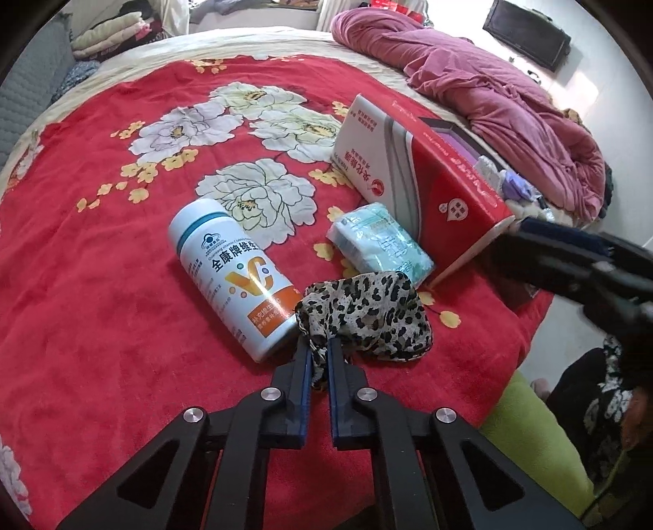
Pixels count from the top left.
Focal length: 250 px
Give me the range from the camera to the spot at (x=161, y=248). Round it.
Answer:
It's roughly 17 centimetres from the lens.
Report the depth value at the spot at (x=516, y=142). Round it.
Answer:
That's 39 centimetres.
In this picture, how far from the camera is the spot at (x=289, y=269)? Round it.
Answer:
19 centimetres, roughly.
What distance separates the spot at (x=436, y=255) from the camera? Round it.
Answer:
About 19 centimetres from the camera.
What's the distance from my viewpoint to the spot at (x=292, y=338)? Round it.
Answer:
The depth is 14 centimetres.
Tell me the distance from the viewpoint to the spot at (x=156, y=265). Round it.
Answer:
The spot at (x=156, y=265) sits about 16 centimetres away.
